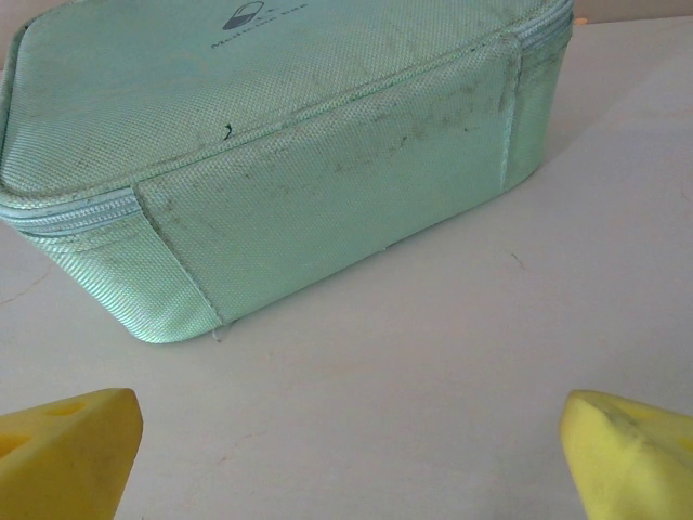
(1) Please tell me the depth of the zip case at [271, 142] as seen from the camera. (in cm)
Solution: 16.1 cm
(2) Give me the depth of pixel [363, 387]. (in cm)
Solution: 17.5 cm
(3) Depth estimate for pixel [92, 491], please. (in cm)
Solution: 7.9 cm
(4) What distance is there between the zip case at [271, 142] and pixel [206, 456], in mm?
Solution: 125 mm
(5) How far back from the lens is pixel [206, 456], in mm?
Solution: 167 mm
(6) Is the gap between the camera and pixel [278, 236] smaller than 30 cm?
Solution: Yes
